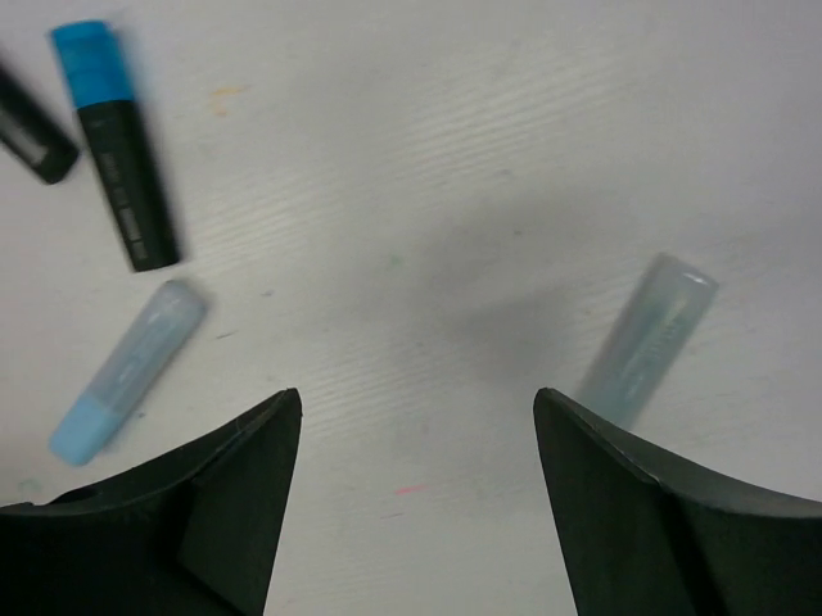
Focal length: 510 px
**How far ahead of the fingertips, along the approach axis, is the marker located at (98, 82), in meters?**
Roughly 0.129m.

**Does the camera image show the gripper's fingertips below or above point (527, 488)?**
In the camera image, the gripper's fingertips are above point (527, 488).

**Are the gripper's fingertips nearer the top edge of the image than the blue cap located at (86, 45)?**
No.

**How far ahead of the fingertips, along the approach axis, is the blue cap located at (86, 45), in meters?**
Roughly 0.138m.

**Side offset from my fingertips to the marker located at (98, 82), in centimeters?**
About 13.6cm left, I think.

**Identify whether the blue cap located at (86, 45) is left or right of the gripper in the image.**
Left, as far as I can tell.

